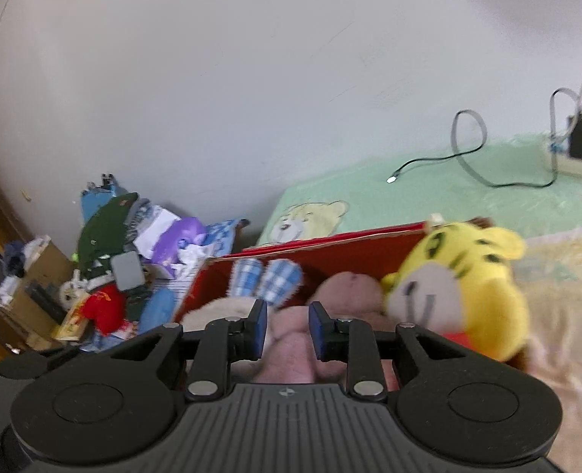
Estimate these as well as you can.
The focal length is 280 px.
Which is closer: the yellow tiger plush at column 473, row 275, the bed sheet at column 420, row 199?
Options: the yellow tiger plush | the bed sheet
the yellow tiger plush
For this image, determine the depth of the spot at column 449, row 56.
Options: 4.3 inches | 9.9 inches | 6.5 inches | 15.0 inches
15.0 inches
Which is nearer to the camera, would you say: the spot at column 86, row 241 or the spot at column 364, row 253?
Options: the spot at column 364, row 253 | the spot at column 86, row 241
the spot at column 364, row 253
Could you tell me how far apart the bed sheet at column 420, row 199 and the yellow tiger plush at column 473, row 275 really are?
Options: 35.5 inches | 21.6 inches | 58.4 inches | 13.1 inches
13.1 inches
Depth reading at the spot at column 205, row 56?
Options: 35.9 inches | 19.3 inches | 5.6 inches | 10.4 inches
19.3 inches
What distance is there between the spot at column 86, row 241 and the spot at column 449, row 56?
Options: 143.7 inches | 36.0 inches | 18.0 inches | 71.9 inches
36.0 inches
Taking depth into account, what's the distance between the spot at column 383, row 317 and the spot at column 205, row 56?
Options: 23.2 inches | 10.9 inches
23.2 inches
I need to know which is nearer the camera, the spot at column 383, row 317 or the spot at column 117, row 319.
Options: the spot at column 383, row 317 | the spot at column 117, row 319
the spot at column 383, row 317
